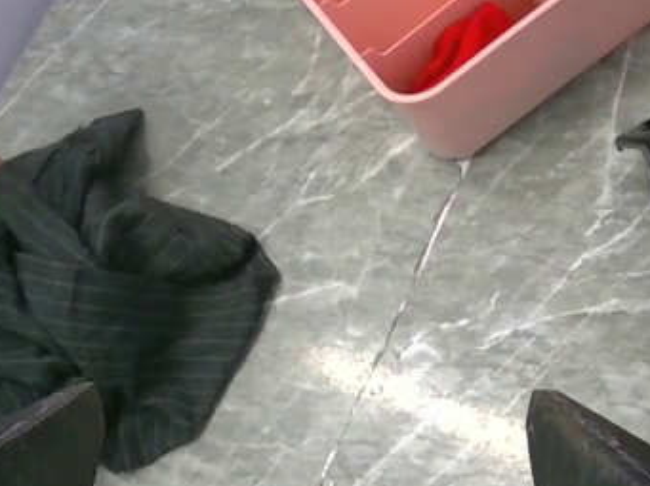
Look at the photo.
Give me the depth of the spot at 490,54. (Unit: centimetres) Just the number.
41.6
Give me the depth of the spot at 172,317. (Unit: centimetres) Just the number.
49.1
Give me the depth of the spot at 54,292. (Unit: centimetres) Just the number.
45.9
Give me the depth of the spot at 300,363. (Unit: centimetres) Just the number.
47.9
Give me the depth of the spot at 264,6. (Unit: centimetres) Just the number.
64.4
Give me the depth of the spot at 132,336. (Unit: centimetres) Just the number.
46.4
